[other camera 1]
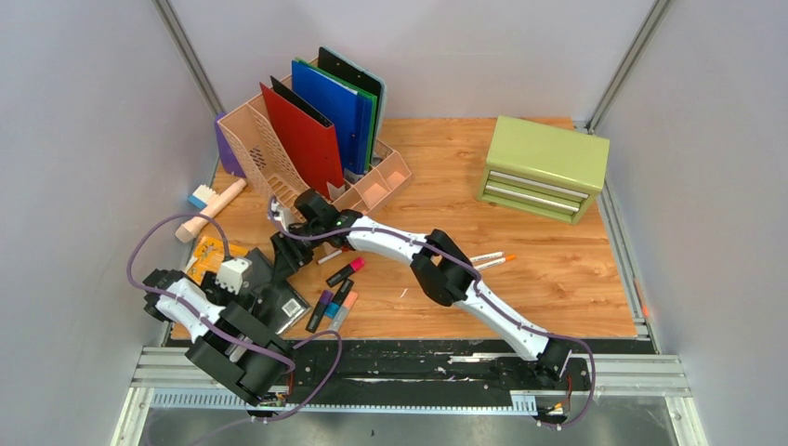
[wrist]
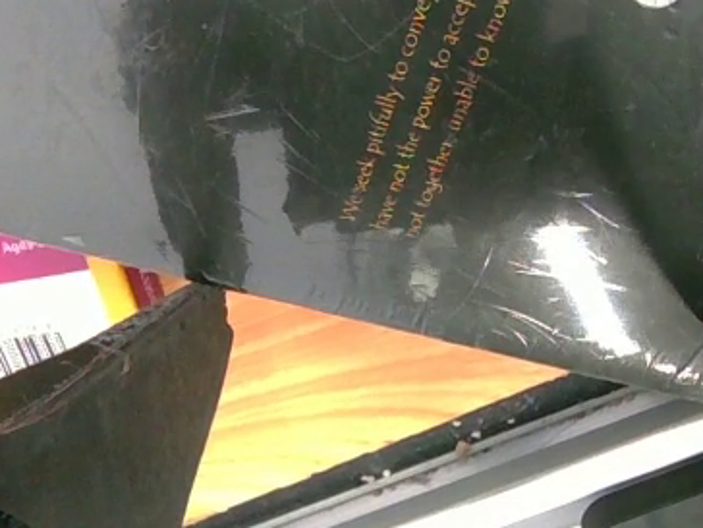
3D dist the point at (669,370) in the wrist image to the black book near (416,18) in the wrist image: 3.2 inches.
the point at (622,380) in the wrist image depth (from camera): 6.1 inches.
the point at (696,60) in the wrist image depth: 4.7 inches.
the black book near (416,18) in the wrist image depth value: 4.7 inches.
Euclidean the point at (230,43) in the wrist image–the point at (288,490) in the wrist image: 5.1 inches.
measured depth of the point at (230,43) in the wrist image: 4.8 inches.
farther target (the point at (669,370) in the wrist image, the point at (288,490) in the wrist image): The point at (288,490) in the wrist image.
